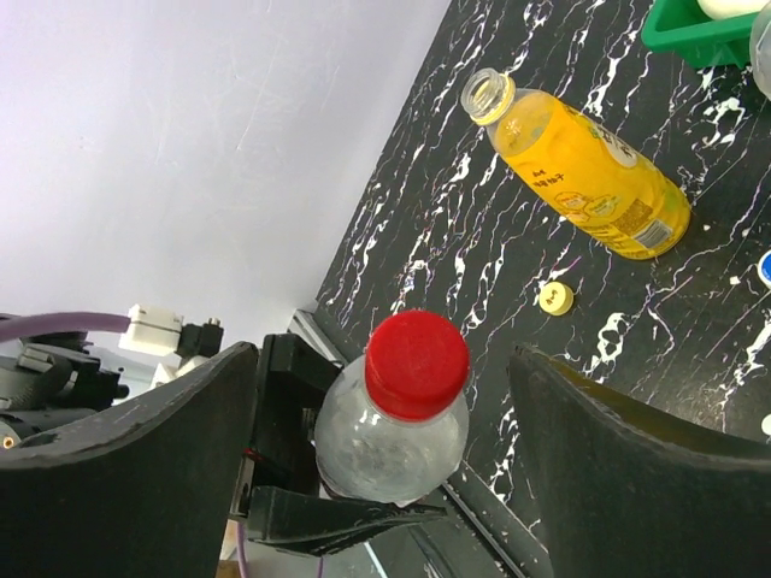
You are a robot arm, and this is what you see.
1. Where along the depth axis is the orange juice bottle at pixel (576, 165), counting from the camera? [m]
The orange juice bottle at pixel (576, 165) sits about 0.298 metres away.
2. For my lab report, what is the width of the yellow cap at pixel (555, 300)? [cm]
Probably around 3.1 centimetres.
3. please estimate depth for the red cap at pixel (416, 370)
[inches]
Maybe 5.5 inches.
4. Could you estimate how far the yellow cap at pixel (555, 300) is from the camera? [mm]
Roughly 437 millimetres from the viewpoint.
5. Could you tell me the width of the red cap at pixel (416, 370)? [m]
I'd estimate 0.031 metres.
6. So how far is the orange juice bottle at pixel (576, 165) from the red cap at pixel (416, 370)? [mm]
Looks like 219 millimetres.
